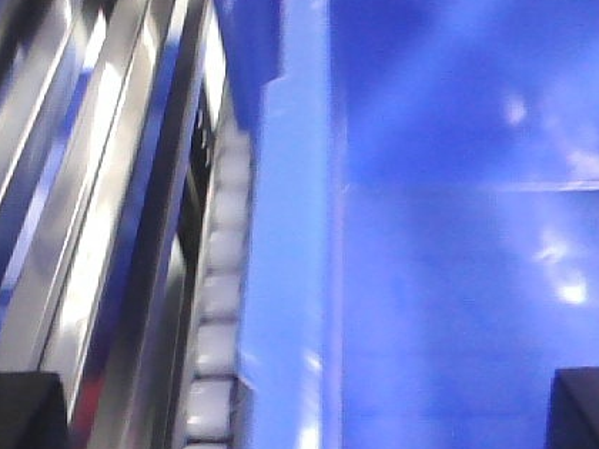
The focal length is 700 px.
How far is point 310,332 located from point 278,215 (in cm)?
4.0

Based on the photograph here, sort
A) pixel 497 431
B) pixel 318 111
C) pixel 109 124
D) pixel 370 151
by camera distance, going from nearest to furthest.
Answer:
pixel 318 111, pixel 497 431, pixel 370 151, pixel 109 124

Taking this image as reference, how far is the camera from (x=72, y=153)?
51.2 cm

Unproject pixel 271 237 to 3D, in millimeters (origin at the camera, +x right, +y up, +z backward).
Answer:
(-8, -4, -199)

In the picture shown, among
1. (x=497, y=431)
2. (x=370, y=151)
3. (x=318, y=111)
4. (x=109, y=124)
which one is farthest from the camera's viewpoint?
(x=109, y=124)

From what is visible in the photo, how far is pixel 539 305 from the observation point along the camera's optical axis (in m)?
0.385

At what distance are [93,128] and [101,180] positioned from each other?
61 millimetres

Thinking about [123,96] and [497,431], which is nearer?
[497,431]

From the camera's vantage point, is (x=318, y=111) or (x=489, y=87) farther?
(x=489, y=87)

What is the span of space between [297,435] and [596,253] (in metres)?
0.295

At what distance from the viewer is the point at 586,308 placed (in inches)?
15.10

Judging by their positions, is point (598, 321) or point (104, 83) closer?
point (598, 321)

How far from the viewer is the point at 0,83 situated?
22.37 inches

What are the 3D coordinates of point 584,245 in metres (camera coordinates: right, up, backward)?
(0.163, -0.012, -0.407)

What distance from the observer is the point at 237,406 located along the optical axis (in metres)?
0.377

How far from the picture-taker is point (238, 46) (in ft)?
1.304

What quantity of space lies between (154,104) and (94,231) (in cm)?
13.6

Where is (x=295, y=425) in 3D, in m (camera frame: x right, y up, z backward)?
(-0.001, -0.047, -0.166)

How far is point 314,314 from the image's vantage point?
0.183 meters

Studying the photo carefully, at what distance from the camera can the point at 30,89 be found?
22.37 inches

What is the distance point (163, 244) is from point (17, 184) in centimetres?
13.8

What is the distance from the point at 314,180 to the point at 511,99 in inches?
8.40

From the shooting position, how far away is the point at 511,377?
35.9 centimetres
